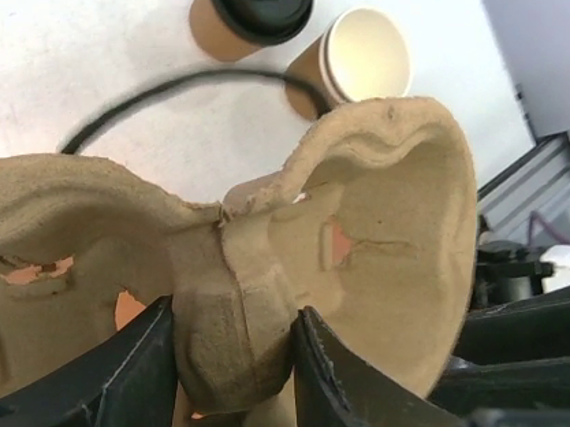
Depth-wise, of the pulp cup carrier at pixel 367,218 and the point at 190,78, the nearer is the pulp cup carrier at pixel 367,218.
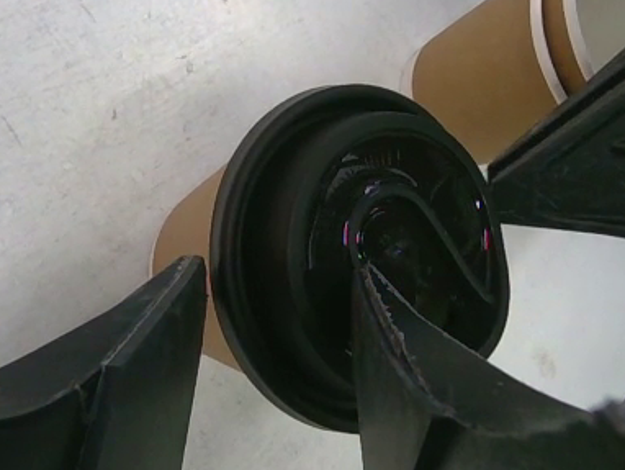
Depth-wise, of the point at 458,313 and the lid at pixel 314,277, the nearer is the lid at pixel 314,277.
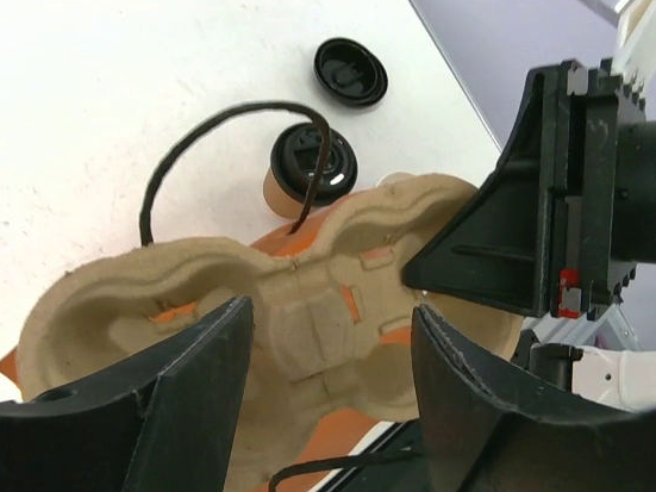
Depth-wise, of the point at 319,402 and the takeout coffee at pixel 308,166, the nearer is the point at 319,402.
